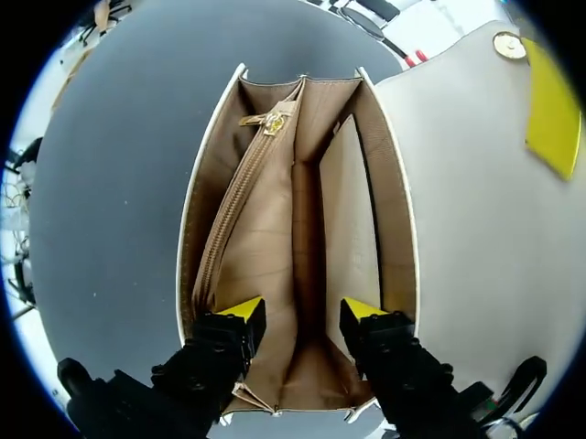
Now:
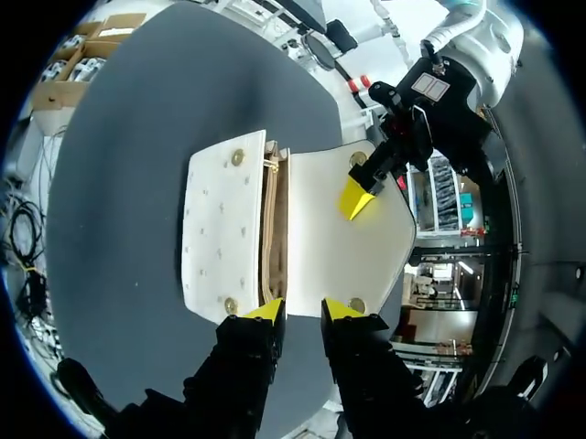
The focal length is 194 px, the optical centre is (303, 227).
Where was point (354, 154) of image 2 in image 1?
moved
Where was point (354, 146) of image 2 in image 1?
moved
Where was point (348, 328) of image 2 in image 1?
on the gripper
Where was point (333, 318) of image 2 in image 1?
on the gripper
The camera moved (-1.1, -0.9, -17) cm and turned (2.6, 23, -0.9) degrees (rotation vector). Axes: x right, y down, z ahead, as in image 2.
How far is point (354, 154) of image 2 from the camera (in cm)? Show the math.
In image 1: it moved, so can't triangulate
Depth: about 18.3 cm
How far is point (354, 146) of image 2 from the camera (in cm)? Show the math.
In image 1: it moved, so can't triangulate
Depth: about 18.2 cm
